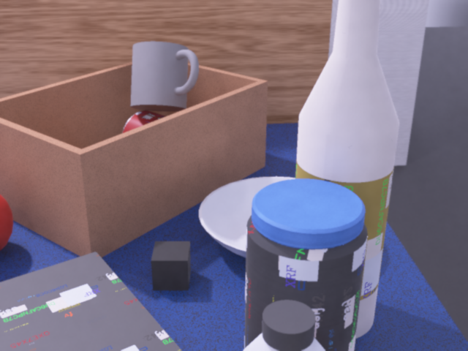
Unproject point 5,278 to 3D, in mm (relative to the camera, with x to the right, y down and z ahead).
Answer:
(-222, 101, 597)

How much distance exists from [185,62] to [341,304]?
0.45 m

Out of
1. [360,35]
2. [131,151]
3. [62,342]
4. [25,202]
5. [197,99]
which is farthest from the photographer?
[197,99]

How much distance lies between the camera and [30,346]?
47.5 centimetres

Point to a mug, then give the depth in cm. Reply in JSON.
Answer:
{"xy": [161, 76], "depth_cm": 74.9}

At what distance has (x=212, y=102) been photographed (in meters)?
0.71

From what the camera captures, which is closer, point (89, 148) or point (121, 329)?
point (121, 329)

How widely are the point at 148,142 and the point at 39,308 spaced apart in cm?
20.6

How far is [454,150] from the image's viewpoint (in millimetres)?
2769

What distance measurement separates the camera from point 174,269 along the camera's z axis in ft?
1.87

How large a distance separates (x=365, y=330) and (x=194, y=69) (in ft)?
1.21

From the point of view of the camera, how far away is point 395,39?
2366 millimetres

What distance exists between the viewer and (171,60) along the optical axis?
75.4 cm

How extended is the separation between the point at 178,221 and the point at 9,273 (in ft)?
0.62

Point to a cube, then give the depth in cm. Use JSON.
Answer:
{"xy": [171, 266], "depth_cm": 56.9}

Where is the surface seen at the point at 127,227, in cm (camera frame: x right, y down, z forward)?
(-11.3, 5.5, 65.0)

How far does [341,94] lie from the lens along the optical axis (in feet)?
1.44

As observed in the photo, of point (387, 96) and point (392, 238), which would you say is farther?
point (392, 238)

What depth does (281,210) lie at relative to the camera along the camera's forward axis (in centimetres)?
40.8
